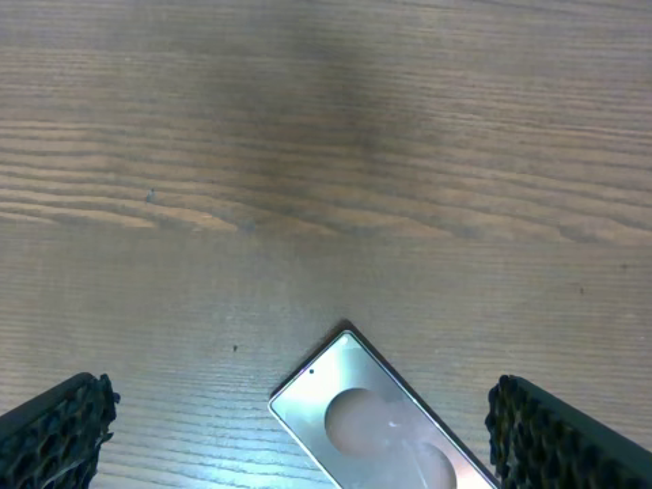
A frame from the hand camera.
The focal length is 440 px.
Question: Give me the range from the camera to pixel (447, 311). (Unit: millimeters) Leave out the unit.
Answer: 326

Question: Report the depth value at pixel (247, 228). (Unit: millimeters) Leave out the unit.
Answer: 327

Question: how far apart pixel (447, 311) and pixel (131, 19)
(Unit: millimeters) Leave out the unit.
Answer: 340

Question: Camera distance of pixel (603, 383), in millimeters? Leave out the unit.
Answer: 324

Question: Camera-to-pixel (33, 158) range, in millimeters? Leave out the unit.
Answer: 326

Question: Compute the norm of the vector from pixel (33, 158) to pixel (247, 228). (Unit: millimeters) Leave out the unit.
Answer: 176

